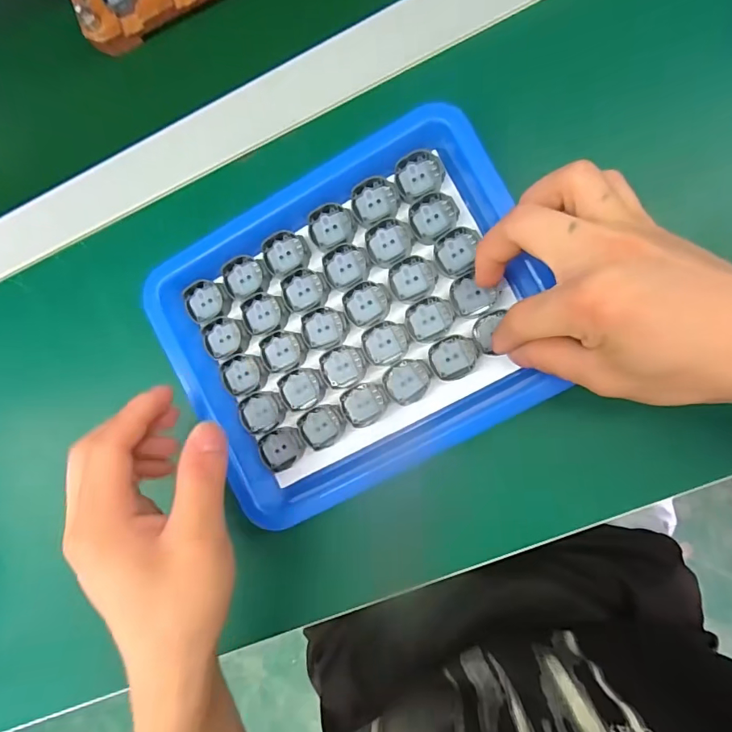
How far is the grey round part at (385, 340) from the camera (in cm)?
27.6
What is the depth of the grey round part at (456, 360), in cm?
27.0
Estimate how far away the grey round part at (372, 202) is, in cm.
27.6
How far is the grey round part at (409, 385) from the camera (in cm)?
27.4
